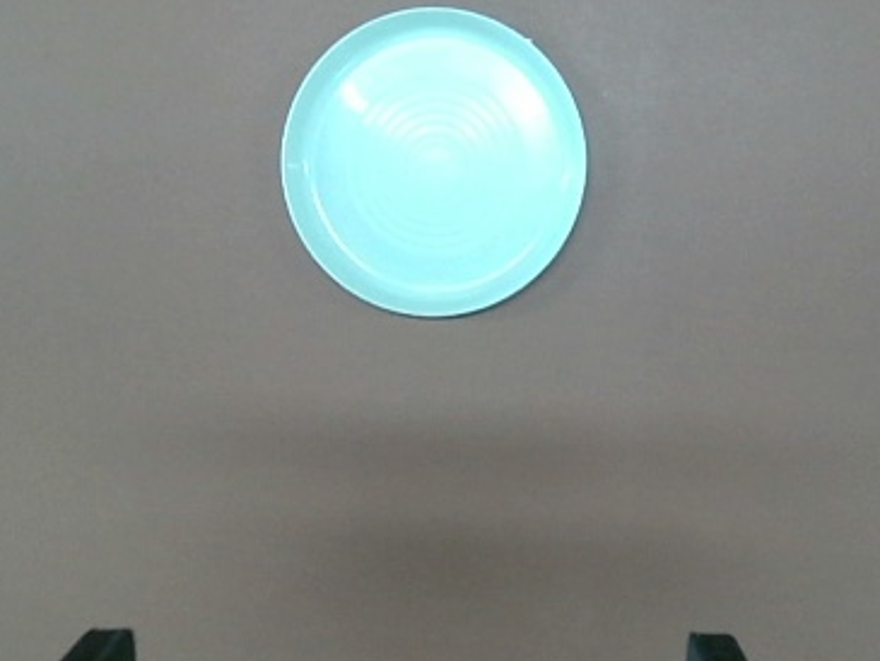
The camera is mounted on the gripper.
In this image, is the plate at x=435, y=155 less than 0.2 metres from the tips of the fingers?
No
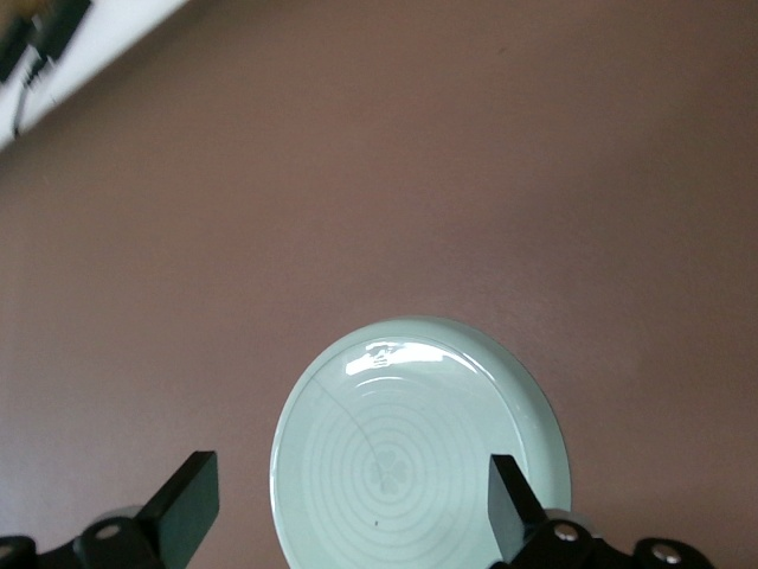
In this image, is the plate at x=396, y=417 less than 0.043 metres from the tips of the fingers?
No
